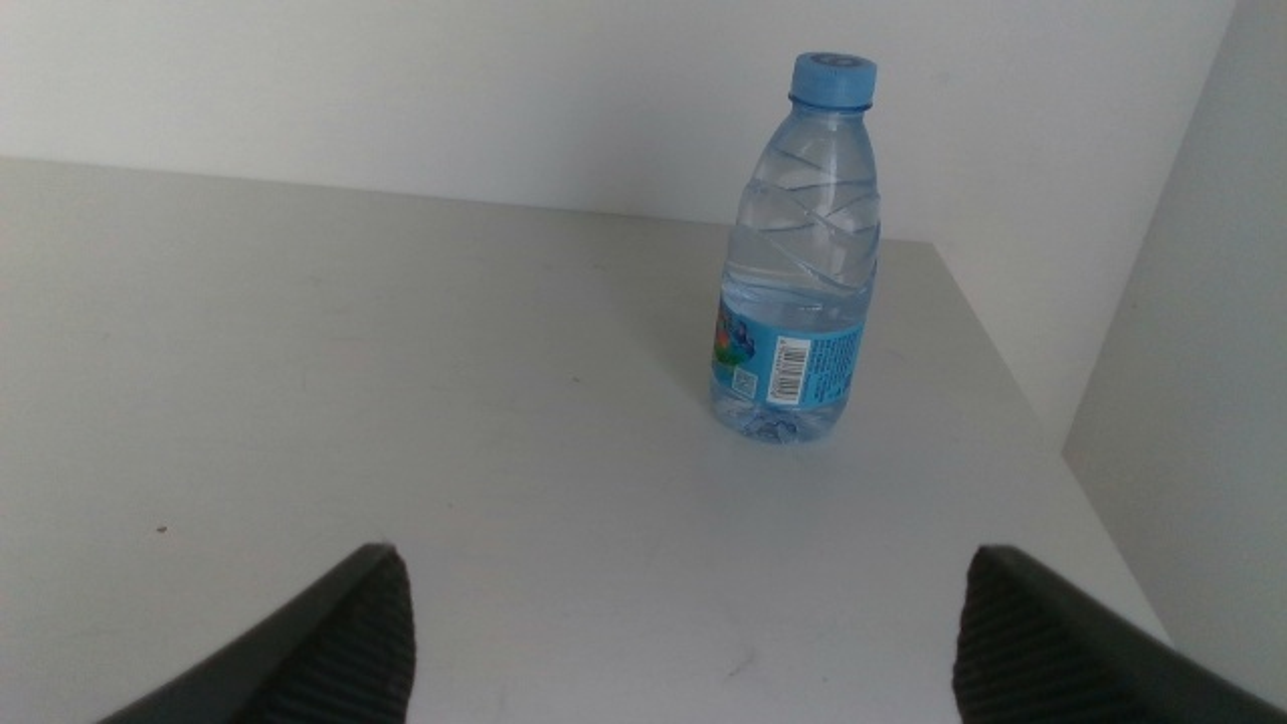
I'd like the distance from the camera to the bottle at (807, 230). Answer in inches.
Close to 14.6 inches.

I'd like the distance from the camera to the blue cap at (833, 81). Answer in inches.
Close to 13.6 inches.

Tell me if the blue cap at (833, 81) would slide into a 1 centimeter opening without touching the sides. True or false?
False.

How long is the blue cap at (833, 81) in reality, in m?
I'd guess 0.031 meters.

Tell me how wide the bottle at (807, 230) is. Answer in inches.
Just about 2.4 inches.

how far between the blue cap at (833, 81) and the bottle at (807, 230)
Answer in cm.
About 5.9 centimeters, straight-line.

